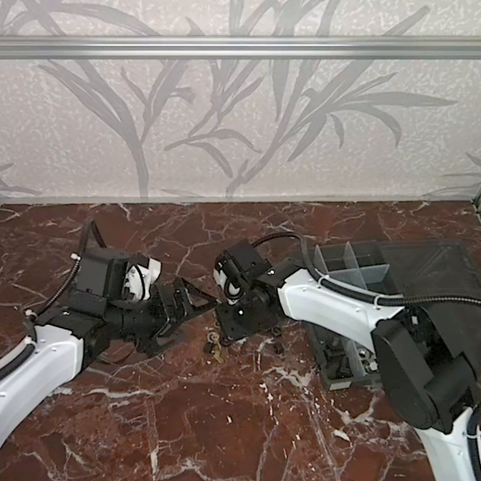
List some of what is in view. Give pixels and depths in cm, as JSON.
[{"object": "grey compartment organizer box", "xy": [358, 264], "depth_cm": 105.5}]
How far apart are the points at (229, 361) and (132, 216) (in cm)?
42.8
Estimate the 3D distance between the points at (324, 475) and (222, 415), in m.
0.19
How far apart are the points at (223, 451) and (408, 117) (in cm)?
77.2
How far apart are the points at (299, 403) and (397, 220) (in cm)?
51.9
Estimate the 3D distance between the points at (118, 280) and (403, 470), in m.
0.56
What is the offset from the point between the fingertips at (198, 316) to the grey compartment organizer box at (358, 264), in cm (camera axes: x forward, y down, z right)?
20.3, -7.8, 31.5
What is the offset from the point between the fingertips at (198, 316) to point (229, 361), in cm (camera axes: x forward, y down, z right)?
13.3, 10.0, 5.5
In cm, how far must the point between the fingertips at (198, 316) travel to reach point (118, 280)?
18.2
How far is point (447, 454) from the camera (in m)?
0.60
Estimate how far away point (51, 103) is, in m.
1.08
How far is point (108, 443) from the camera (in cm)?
88.4
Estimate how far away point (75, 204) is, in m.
1.24
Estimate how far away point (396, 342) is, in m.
0.57
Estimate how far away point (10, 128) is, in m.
1.13
